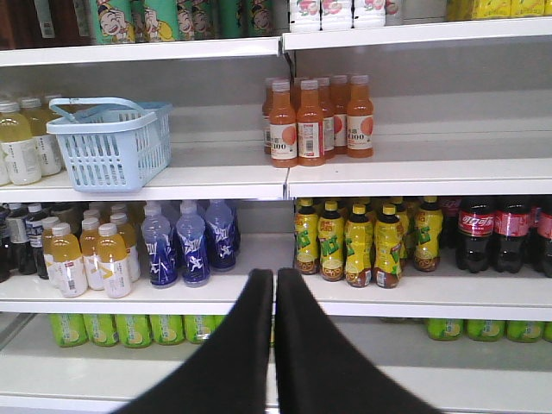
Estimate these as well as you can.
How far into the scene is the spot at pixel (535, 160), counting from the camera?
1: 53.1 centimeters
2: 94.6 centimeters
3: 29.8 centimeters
2

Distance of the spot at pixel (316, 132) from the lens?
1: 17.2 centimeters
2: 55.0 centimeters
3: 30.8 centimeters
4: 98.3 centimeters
4

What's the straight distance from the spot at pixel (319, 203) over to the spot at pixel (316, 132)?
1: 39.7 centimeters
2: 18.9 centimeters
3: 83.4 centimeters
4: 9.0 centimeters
2

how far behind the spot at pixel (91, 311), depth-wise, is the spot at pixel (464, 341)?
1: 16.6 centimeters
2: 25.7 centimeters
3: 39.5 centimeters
2

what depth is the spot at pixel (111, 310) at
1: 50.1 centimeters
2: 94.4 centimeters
2

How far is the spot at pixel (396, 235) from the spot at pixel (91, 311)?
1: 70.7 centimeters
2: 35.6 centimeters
1

